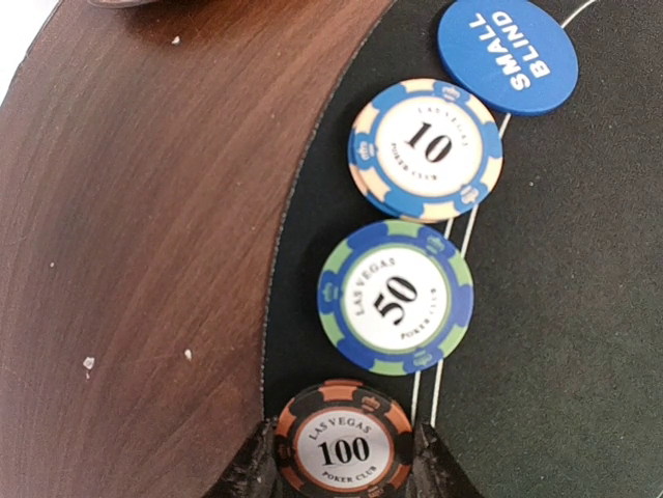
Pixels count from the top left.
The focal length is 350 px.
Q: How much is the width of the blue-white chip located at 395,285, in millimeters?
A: roughly 40 mm
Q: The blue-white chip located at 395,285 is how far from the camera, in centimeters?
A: 8.7 cm.
